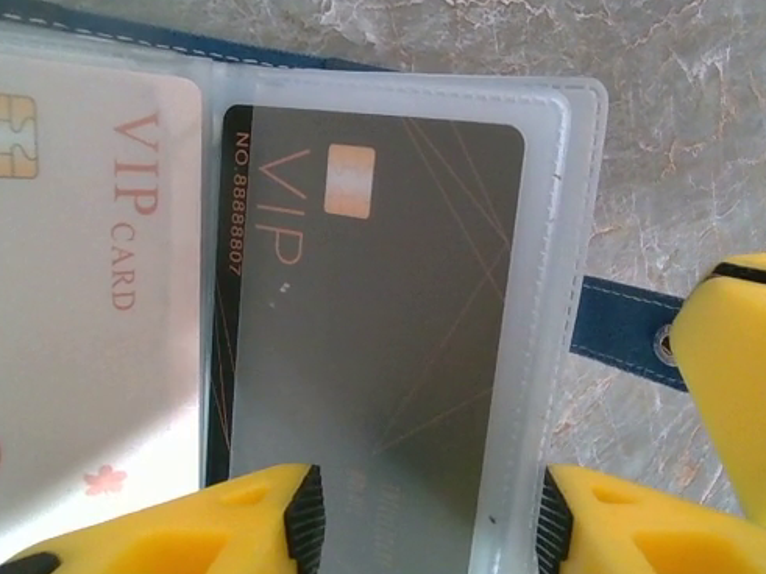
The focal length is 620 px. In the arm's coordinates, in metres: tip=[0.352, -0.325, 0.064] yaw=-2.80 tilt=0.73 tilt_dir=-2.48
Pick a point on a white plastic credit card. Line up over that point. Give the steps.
White plastic credit card: at (53, 311)
Where the gripper would land: (411, 481)
Gap right in the picture ≈ -0.041 m
Gap up in the picture ≈ 0.028 m
Picture right, in the arm's axes = (cos(yaw), sin(yaw)) = (cos(-2.80), sin(-2.80)) = (-0.942, -0.335)
Picture up, in the arm's axes = (-sin(yaw), cos(yaw)) = (0.335, -0.942)
Move = gap right × picture right + gap up × picture up = -0.041 × (-0.942, -0.335) + 0.028 × (0.335, -0.942) = (0.048, -0.013) m
Goal = tip + move = (0.352, -0.325) + (0.048, -0.013) = (0.400, -0.338) m
Length of the move = √(0.048² + (-0.013)²) = 0.050 m
Lined up before moving (within 0.02 m)? 0.050 ≥ 0.02, so no
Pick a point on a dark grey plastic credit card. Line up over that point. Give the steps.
Dark grey plastic credit card: at (373, 342)
Where the gripper would land: (411, 481)
Gap right in the picture ≈ -0.001 m
Gap up in the picture ≈ 0.021 m
Picture right, in the arm's axes = (cos(yaw), sin(yaw)) = (cos(-2.80), sin(-2.80)) = (-0.942, -0.335)
Picture up, in the arm's axes = (-sin(yaw), cos(yaw)) = (0.335, -0.942)
Move = gap right × picture right + gap up × picture up = -0.001 × (-0.942, -0.335) + 0.021 × (0.335, -0.942) = (0.008, -0.019) m
Goal = tip + move = (0.352, -0.325) + (0.008, -0.019) = (0.360, -0.344) m
Length of the move = √(0.008² + (-0.019)²) = 0.021 m
Lined up before moving (within 0.02 m)? 0.021 ≥ 0.02, so no
